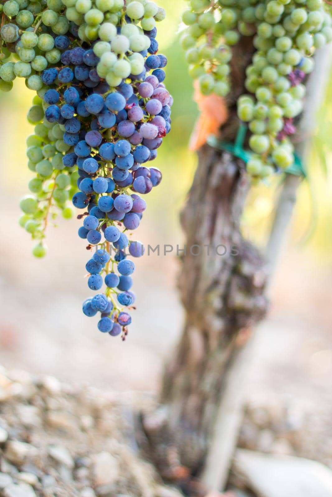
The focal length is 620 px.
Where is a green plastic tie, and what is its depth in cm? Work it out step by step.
Position in the image: (248, 153)
Opposite edges: (208, 136), (304, 169)
Span in the image = sqrt((304 - 208)^2 + (169 - 136)^2) = 102 px
Real span ≈ 12.2 cm
Distance = focal length * real span / span in the image = 620 * 12.2 / 102 = 74.2 cm
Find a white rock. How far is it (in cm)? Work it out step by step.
Position in the image: (104, 468)
Opposite edges: (103, 452), (106, 484)
Span in the image = sqrt((106 - 103)^2 + (484 - 452)^2) = 32 px
Real span ≈ 3.9 cm
Distance = focal length * real span / span in the image = 620 * 3.9 / 32 = 75.6 cm
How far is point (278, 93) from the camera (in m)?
0.662
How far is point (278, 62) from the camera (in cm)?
64.2
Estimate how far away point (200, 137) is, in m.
0.754
